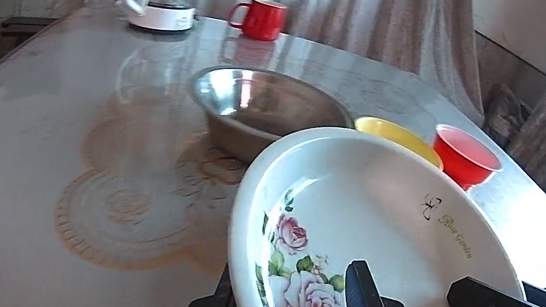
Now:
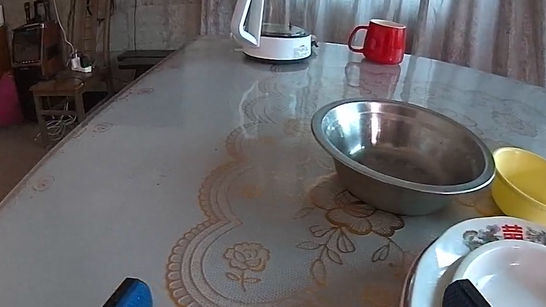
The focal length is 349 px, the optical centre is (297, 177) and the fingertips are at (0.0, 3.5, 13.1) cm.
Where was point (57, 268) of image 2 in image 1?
out of view
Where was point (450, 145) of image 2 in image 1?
[315, 112]
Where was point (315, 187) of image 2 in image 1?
[189, 143]
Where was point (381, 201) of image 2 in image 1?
[249, 155]
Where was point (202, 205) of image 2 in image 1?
[86, 157]
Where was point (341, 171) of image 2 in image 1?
[213, 128]
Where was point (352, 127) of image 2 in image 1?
[225, 91]
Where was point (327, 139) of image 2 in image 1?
[201, 99]
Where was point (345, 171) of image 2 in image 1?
[217, 127]
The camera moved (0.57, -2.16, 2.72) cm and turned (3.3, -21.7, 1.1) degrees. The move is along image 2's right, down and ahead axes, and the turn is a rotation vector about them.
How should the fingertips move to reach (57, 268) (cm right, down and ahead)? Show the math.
Same point in image 1: out of view, so can't triangulate
Estimated depth ≈ 20.3 cm
Right of the camera ≈ -17.5 cm
Down from the camera ≈ 6.6 cm
Offset = (right, down, depth) − fingertips = (-17.5, 6.6, 20.3) − (0.0, 3.5, 13.1) = (-17.5, 3.1, 7.2) cm
If I closed now, would that point be between the fingertips? no
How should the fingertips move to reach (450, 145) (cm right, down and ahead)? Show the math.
Same point in image 1: (315, 112)
Lens distortion: too large to triangulate
Estimated depth ≈ 33.3 cm
Right of the camera ≈ 15.7 cm
Down from the camera ≈ -3.3 cm
Offset = (right, down, depth) − fingertips = (15.7, -3.3, 33.3) − (0.0, 3.5, 13.1) = (15.7, -6.8, 20.2) cm
If I closed now, would that point be between the fingertips? no
